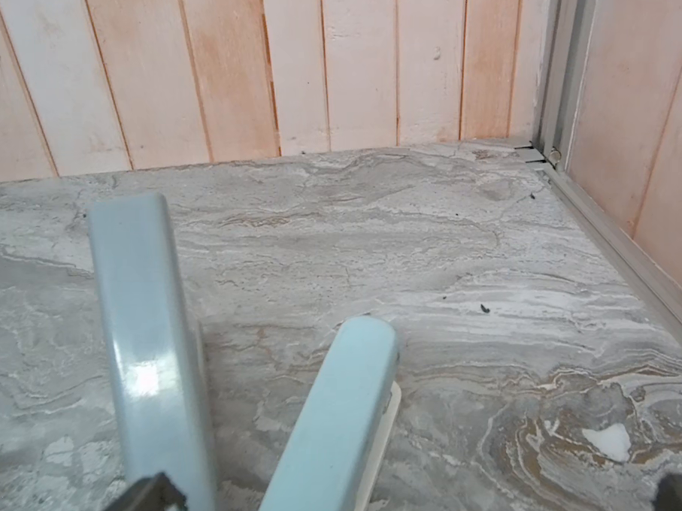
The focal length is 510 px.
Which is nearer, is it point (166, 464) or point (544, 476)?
point (166, 464)

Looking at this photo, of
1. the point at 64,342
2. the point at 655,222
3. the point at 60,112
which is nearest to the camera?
the point at 64,342

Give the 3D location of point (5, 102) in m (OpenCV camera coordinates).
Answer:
(-0.271, -0.120, 0.458)

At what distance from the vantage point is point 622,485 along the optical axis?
0.210 meters

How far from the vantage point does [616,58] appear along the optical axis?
0.375 m

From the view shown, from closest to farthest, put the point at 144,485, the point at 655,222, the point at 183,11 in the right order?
1. the point at 144,485
2. the point at 655,222
3. the point at 183,11

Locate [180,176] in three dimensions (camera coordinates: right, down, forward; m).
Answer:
(-0.140, -0.068, 0.480)

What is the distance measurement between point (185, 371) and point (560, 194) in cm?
34.0

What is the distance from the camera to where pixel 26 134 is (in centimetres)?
47.2

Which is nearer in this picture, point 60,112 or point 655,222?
point 655,222

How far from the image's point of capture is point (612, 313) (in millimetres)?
291

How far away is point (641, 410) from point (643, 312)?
0.075 m

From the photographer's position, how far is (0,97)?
1.495 feet

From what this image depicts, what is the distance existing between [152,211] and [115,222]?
0.013m

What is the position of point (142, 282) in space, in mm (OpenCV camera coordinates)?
(-70, 8, 199)

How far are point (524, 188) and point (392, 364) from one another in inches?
10.23

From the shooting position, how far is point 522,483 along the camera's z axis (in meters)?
0.216

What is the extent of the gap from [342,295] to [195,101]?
24.0cm

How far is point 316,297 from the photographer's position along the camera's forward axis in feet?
1.069

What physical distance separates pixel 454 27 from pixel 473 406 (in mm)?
327

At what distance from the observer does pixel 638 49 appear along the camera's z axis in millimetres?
349

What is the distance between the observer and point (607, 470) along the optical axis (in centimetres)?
21.6

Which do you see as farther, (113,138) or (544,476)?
(113,138)
